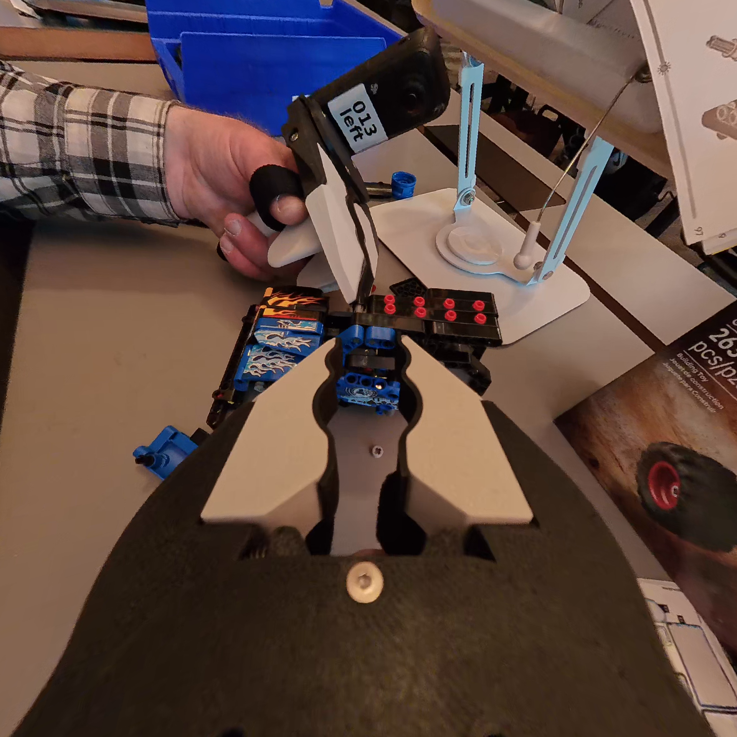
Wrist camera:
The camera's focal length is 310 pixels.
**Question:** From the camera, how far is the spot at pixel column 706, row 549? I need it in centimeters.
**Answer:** 16.6 cm

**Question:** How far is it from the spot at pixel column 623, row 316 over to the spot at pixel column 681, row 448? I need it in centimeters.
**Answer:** 20.3 cm

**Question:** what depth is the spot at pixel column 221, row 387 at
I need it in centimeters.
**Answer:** 18.5 cm

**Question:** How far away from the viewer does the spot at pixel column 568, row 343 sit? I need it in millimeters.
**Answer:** 287 mm

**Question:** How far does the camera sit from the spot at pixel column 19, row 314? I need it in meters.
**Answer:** 0.236 m

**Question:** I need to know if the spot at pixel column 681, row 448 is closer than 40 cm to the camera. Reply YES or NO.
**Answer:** YES

